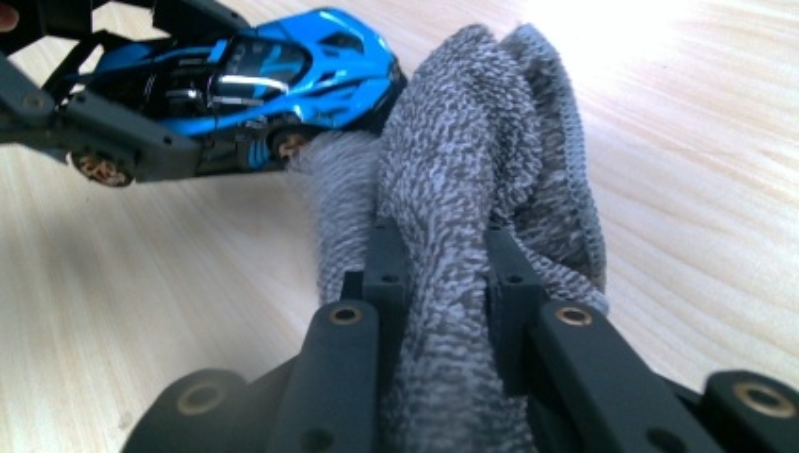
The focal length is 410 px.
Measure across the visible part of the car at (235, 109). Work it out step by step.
Physical span ≈ 5.5 cm
Edges: (223, 36), (246, 172)
Apparent span = √((246 − 223)² + (172 − 36)²) = 138 px
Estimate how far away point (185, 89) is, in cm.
14.9
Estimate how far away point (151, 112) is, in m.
0.15
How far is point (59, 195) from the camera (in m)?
0.26
